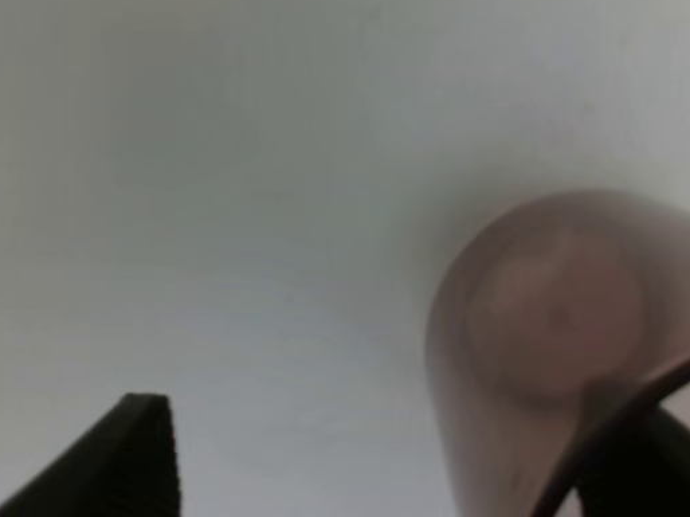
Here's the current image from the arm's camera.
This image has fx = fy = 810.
The along-axis distance from the fingertips to the cup at (563, 324) works out to 4.0cm.
Aligning the TCP with the cup at (563, 324) requires a shift to the right.
